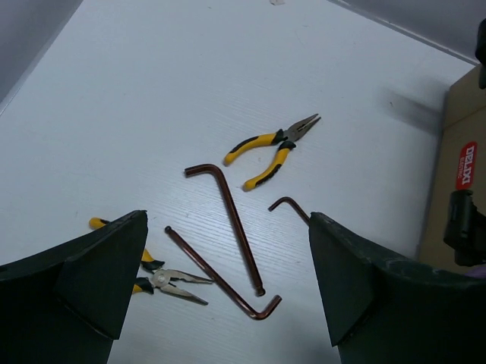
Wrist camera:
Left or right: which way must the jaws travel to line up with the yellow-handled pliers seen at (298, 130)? Right
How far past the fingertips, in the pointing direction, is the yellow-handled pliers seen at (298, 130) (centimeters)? 25.1 centimeters
